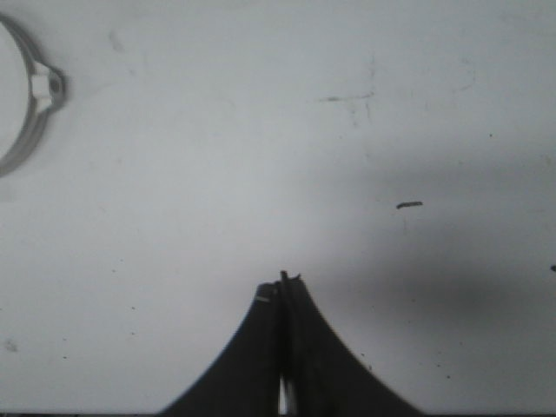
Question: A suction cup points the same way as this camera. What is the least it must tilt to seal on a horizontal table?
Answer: 7 degrees

